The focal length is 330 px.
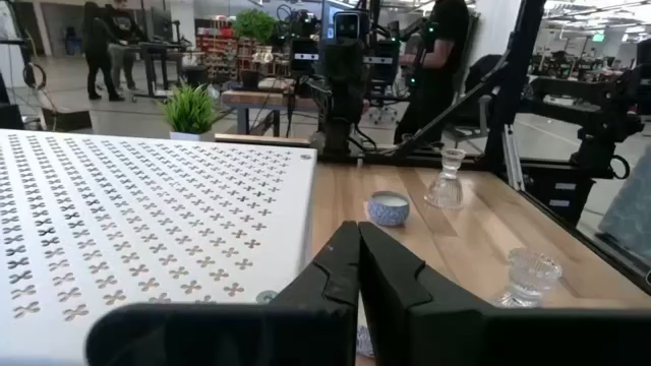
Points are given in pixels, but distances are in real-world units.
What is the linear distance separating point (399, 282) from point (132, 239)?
5.25 inches

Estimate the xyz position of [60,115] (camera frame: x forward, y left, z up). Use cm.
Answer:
(355.3, 291.2, 76.9)

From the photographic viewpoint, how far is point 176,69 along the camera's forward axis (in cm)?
476.5

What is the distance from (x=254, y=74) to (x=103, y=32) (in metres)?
3.686

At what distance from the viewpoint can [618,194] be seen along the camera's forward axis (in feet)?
7.929

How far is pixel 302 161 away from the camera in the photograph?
0.872 ft

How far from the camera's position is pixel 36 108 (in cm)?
355.7

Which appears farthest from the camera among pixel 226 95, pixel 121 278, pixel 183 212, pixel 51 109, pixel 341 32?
pixel 51 109

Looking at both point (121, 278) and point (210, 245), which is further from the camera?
point (210, 245)

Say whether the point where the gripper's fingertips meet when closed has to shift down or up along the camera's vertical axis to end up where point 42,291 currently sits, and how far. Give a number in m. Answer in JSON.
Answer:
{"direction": "down", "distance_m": 0.018}

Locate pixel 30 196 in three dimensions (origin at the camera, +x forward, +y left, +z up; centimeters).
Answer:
(18.3, 16.7, -0.6)

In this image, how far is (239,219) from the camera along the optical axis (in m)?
0.173

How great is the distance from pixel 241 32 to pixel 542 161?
1.728 meters

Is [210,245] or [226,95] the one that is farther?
[226,95]

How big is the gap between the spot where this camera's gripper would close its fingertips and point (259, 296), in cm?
4.2

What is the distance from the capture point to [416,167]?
76.8 centimetres

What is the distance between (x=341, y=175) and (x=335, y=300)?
0.629 metres

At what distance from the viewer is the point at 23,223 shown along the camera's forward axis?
158 millimetres

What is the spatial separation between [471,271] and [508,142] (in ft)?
1.430

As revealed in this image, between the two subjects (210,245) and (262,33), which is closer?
(210,245)

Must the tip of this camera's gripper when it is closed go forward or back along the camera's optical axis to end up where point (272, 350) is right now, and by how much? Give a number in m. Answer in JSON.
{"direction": "back", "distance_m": 0.073}

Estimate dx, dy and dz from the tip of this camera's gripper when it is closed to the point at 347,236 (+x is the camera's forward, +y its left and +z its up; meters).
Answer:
(-0.017, 0.005, 0.005)

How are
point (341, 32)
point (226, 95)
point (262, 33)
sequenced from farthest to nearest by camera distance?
point (262, 33) > point (226, 95) > point (341, 32)

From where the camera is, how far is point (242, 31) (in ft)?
6.253

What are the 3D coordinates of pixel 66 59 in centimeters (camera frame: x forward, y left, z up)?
(437.0, 350.0, 169.6)

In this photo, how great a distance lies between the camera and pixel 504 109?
2.353 feet

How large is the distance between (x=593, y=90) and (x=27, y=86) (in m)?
5.053
